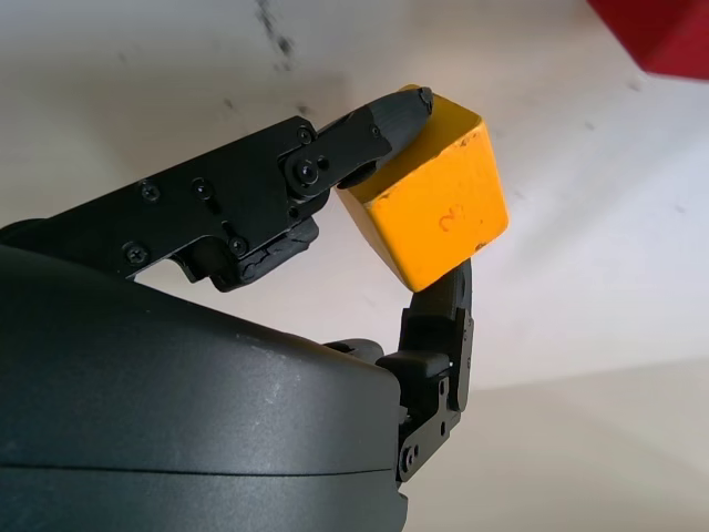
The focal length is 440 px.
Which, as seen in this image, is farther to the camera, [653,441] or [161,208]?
[653,441]

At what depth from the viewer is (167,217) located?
3.01 inches

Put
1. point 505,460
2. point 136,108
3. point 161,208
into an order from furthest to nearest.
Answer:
point 505,460 > point 136,108 > point 161,208

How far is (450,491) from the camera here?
477 millimetres

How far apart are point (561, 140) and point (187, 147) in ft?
0.581

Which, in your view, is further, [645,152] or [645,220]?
[645,220]

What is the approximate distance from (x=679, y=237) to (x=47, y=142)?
0.374 m

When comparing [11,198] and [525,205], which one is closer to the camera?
[11,198]

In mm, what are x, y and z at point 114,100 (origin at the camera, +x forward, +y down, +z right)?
(167, -65, -97)

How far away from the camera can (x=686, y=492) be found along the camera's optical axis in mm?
468

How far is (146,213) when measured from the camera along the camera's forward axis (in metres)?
0.074

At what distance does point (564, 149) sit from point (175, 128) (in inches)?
7.28

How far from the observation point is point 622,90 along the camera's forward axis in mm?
194

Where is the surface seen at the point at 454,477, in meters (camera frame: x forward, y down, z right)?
(0.484, 0.234, 0.101)

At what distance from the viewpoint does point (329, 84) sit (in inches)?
6.86

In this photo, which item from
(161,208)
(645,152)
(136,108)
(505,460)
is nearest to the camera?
(161,208)

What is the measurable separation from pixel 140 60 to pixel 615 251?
1.004 ft

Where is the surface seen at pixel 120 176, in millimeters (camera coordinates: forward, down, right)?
(197, -41, -111)

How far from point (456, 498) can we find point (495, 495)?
43 millimetres

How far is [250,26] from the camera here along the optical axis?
5.97 inches

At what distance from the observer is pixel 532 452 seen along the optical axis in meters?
0.492

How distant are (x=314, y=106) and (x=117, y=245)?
5.06 inches

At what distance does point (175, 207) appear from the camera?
0.077m
